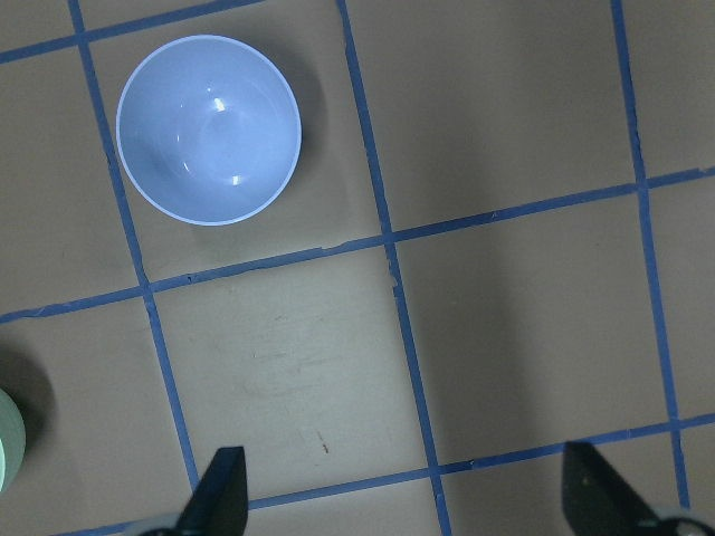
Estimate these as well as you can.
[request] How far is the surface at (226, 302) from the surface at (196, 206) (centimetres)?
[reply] 10.5 cm
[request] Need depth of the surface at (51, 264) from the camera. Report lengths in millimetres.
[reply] 508 mm
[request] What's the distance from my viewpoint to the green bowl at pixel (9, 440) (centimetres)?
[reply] 47.1 cm
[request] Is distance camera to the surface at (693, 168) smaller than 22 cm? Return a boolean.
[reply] false
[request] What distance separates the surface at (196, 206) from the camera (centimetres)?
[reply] 45.3 cm
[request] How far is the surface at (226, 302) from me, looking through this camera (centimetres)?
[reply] 50.9 cm
